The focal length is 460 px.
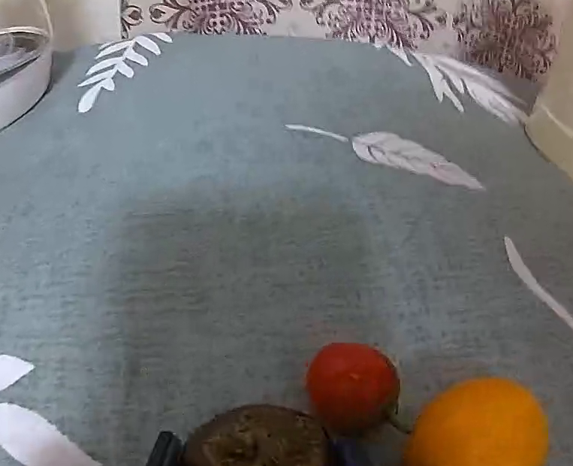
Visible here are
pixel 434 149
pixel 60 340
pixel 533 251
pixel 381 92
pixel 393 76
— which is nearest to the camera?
pixel 60 340

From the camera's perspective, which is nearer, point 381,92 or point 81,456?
point 81,456

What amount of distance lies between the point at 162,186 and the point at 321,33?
0.328 m

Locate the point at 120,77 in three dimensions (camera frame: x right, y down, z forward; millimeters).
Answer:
(-117, -118, 310)

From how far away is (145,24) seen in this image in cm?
39.1

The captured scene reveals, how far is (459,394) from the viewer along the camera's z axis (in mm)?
110

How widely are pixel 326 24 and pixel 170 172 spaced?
0.320m

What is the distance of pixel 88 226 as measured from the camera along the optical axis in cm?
18.4

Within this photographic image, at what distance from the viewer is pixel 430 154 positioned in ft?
0.853

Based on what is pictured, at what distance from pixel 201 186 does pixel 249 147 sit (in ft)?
0.139

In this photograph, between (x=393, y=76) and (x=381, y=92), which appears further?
(x=393, y=76)

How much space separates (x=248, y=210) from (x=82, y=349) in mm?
93

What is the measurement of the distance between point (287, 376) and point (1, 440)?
9.3cm

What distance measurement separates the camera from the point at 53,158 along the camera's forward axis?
0.226 meters

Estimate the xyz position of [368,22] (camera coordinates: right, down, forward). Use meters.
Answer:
(0.087, -0.226, 0.451)

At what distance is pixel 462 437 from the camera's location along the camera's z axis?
3.97 inches

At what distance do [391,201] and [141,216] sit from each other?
114 mm

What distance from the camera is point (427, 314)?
16.6cm

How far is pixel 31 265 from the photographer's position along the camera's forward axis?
0.164 metres

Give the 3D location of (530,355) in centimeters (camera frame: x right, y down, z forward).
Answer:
(9.5, 4.3, 15.6)

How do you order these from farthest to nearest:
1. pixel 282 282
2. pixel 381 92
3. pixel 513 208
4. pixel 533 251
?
1. pixel 381 92
2. pixel 513 208
3. pixel 533 251
4. pixel 282 282

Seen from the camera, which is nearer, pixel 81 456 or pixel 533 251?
pixel 81 456

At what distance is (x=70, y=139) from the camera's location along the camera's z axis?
0.242 metres
